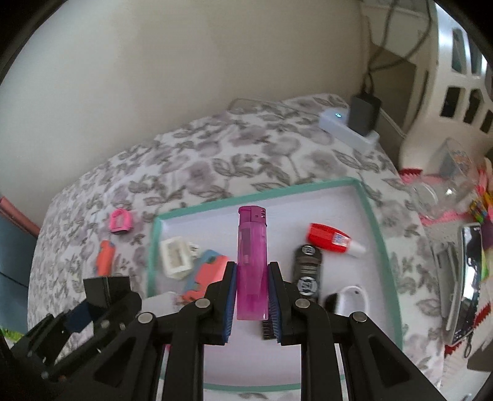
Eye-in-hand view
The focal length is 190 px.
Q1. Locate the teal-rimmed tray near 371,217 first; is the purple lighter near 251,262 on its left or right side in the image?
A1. left

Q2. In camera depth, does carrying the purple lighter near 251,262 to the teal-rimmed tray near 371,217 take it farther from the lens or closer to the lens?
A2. farther

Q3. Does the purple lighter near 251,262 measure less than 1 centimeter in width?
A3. No.

